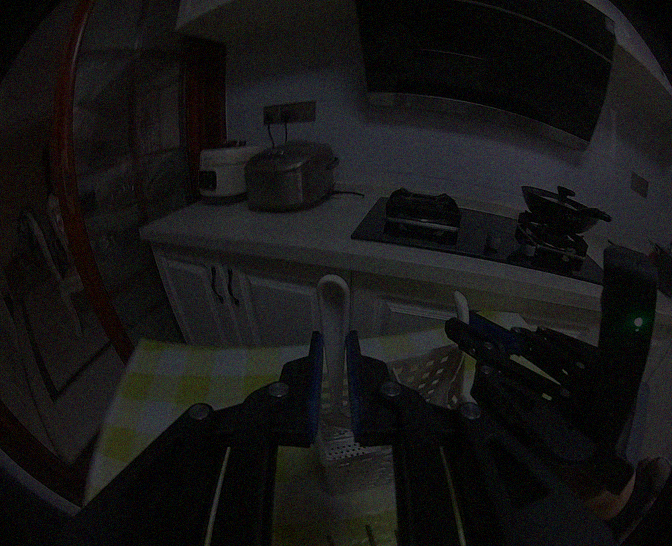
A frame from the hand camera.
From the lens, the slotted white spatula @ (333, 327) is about 13.1 cm away.
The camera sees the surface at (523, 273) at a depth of 45.7 cm.
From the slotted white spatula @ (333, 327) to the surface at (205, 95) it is 140.8 cm.
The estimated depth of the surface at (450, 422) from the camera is 6.6 cm.
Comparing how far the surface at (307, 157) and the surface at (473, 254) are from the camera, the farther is the surface at (307, 157).
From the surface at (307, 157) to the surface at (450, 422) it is 77.9 cm.
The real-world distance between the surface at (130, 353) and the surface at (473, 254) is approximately 131.2 cm.
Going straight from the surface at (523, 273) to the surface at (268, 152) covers 78.9 cm.
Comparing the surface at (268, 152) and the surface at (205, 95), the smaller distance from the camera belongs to the surface at (268, 152).
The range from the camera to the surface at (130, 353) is 84.2 cm.
